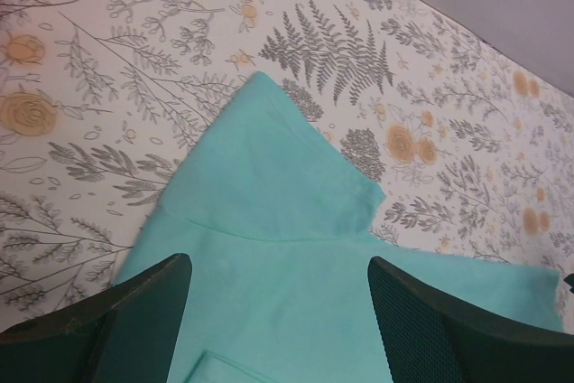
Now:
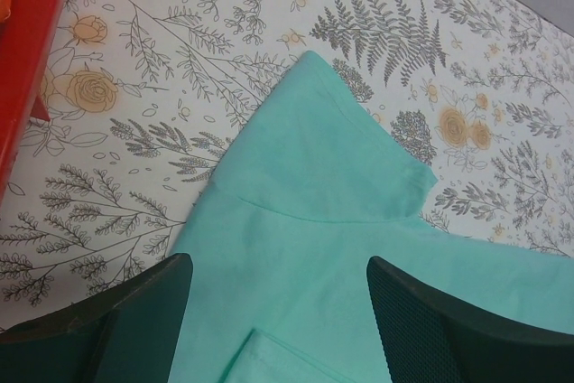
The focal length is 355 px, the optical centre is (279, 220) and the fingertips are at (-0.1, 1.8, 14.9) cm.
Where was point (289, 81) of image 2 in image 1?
[238, 102]
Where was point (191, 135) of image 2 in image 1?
[137, 157]
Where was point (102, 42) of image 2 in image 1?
[39, 63]
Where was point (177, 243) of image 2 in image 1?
[123, 269]
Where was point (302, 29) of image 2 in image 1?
[252, 50]
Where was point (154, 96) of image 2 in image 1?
[97, 118]
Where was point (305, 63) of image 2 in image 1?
[254, 84]
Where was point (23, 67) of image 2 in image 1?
out of view
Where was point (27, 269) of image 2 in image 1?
out of view
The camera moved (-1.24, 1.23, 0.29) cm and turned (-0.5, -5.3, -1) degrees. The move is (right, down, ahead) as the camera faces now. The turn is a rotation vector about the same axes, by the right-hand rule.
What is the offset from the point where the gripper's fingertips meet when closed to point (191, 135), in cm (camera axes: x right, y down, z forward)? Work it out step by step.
Match in image 1: (137, 157)
Lens distortion: small
Corrected for the turn = (137, 157) rotated by (0.5, 5.3, 1) degrees = (175, 154)
Parallax in y = 154 − 135 = 19 px
Pixels from centre = 154 − 220 = -66 px
Depth = (focal length × move down − pixels from centre × move ahead) ÷ parallax = (355 × 1.23 − (-66) × 0.29) ÷ 19 = (436.65 − (-19.14)) ÷ 19 = 455.79 ÷ 19 = 24.0 cm
Right of the camera = (x − centre x) × depth ÷ focal length = (191 − 279) × 24.0 ÷ 355 = -5.9 cm
Down from the camera = (y − centre y) × depth ÷ focal length = (135 − 220) × 24.0 ÷ 355 = -5.7 cm
Offset = (right, down, depth) − fingertips = (-5.9, -5.7, 24.0) − (-0.1, 1.8, 14.9) = (-5.8, -7.5, 9.1) cm
Is that point where the fingertips would close? no
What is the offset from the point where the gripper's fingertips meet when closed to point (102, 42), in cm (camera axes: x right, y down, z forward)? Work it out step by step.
Match in image 1: (39, 63)
Lens distortion: small
Corrected for the turn = (39, 63) rotated by (0.5, 5.3, 1) degrees = (86, 64)
Parallax in y = 64 − 42 = 22 px
Pixels from centre = 64 − 220 = -156 px
Depth = (focal length × move down − pixels from centre × move ahead) ÷ parallax = (355 × 1.23 − (-156) × 0.29) ÷ 22 = (436.65 − (-45.24)) ÷ 22 = 481.89 ÷ 22 = 21.9 cm
Right of the camera ≈ -11.1 cm
Down from the camera ≈ -11.1 cm
Offset = (right, down, depth) − fingertips = (-11.1, -11.1, 21.9) − (-0.1, 1.8, 14.9) = (-11.0, -12.9, 7.0) cm
Is that point where the fingertips would close? no
